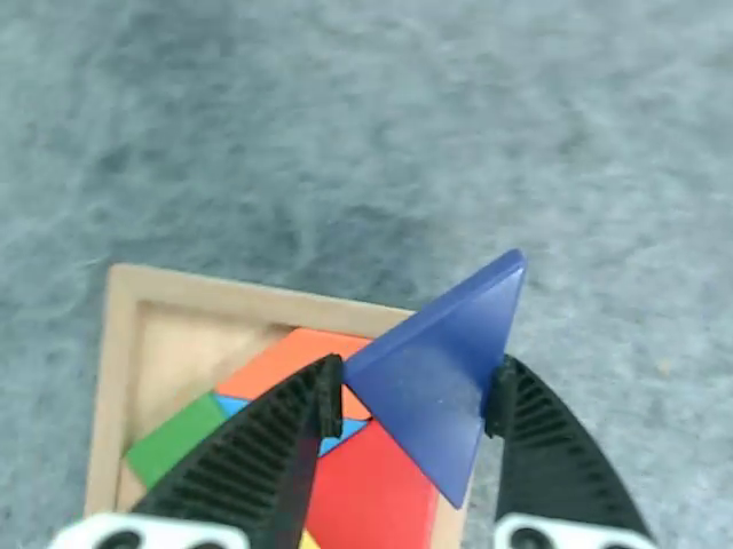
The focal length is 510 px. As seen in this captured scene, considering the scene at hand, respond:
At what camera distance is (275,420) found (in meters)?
0.10

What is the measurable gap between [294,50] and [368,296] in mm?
81

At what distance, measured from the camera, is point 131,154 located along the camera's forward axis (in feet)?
0.55

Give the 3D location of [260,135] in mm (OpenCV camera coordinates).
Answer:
(-38, -44, 164)

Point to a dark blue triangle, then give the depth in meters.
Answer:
(441,366), 0.117 meters

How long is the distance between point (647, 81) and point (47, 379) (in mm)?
214

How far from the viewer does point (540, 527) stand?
7.5 cm

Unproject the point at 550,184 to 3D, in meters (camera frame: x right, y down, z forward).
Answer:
(0.052, -0.028, 0.157)

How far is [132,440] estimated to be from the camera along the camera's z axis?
0.17m

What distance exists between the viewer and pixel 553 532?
7.5 centimetres

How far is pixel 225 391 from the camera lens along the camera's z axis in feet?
0.53

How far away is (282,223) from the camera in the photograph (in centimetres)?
16.5

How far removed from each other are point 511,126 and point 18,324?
17.4 cm

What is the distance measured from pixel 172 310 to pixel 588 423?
0.445ft

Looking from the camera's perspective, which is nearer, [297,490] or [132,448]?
[297,490]

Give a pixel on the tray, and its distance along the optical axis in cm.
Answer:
(173, 349), 16.7 cm

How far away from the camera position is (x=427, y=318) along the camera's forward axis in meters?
0.11

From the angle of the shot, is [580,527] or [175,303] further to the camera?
[175,303]
